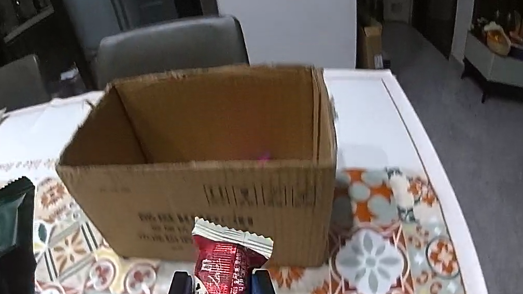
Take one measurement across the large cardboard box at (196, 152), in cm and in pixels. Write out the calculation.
True size: about 19.9 cm
Edges: (191, 259), (200, 70)
Size in pixels = sqrt((200 - 191)^2 + (259 - 70)^2) = 189 px
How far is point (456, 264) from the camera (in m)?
0.273
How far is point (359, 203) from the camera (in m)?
0.357
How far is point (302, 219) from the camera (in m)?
0.245
